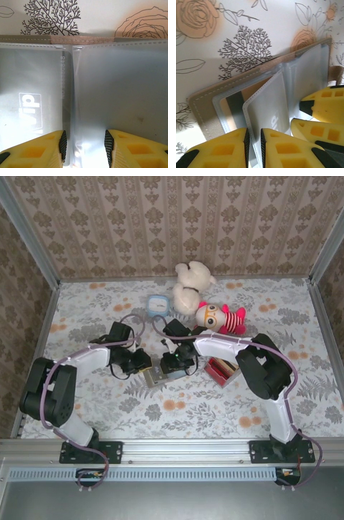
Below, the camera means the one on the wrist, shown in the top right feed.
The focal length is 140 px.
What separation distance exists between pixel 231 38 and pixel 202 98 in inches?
1.83

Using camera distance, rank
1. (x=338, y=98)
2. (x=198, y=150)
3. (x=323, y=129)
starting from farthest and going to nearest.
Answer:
(x=338, y=98)
(x=323, y=129)
(x=198, y=150)

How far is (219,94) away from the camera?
0.096 metres

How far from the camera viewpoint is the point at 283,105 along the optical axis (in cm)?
13.0

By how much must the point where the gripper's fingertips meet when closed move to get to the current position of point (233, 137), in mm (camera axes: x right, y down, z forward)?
(-12, -5, -18)

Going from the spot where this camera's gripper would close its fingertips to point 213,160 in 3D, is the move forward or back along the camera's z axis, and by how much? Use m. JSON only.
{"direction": "back", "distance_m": 0.038}

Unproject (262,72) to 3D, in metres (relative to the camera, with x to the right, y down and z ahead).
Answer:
(0.002, -0.010, 0.113)

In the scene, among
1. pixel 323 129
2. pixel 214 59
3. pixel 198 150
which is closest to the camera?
pixel 198 150

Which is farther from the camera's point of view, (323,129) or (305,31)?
(305,31)

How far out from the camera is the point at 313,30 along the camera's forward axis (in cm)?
14.3

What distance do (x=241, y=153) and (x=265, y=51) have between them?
0.081 m

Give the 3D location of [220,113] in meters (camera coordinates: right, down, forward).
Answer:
(-0.029, 0.022, 0.098)

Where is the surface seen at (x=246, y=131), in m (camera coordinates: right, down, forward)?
(-0.009, 0.029, 0.083)

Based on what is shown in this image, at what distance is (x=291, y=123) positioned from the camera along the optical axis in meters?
0.138

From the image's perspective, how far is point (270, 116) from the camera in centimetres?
10.8

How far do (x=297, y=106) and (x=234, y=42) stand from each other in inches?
3.95

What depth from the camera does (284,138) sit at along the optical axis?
7.3 cm

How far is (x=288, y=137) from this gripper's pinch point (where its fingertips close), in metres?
0.027

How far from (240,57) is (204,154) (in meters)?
0.068

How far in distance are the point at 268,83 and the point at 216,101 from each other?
0.042m

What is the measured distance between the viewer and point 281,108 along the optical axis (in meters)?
0.129

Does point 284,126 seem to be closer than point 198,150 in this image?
No

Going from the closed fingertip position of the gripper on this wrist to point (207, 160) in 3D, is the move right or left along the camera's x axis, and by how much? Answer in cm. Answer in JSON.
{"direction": "left", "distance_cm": 1.9}

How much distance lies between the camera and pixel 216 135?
0.104 metres

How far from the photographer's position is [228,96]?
0.312 feet

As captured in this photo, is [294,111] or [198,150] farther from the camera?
[294,111]

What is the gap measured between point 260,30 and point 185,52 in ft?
0.188
